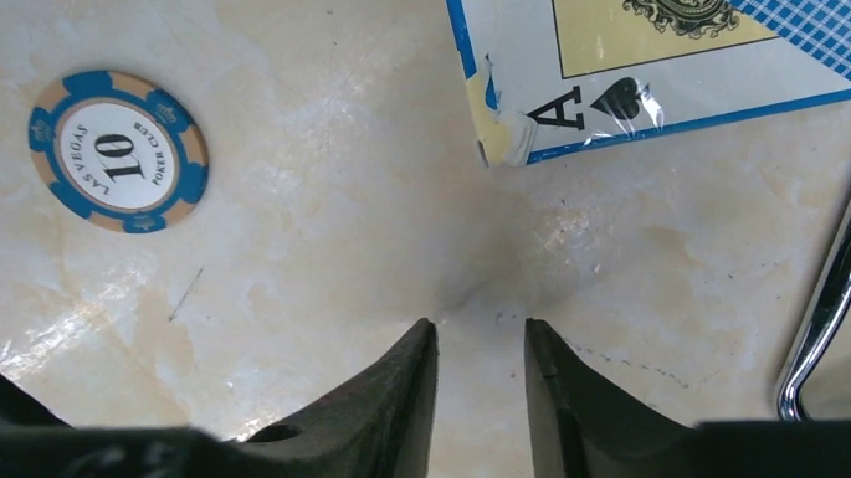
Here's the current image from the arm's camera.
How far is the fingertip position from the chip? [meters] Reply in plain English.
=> 0.104 m, roughly.
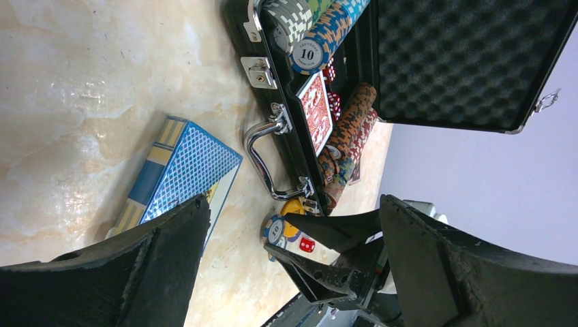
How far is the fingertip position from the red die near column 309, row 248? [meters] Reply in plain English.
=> 0.300 m, roughly.
